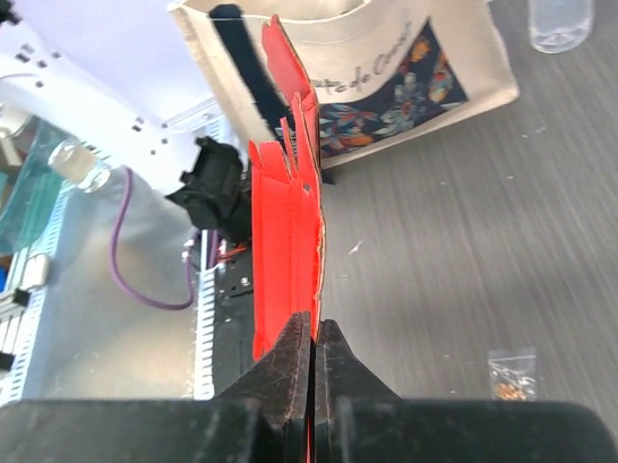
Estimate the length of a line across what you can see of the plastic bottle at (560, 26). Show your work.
Real span ≈ 6.8 cm
Edges: (529, 26), (592, 26)
Span in pixels = 592 - 529 = 63 px
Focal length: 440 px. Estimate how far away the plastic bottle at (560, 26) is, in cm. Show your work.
Distance = focal length * real span / span in pixels = 440 * 6.8 / 63 = 47.5 cm
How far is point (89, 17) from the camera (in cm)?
63.4
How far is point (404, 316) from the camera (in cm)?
46.6
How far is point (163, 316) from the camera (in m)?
0.621
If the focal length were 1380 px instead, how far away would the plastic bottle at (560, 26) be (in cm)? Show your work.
Distance = focal length * real span / span in pixels = 1380 * 6.8 / 63 = 149.0 cm
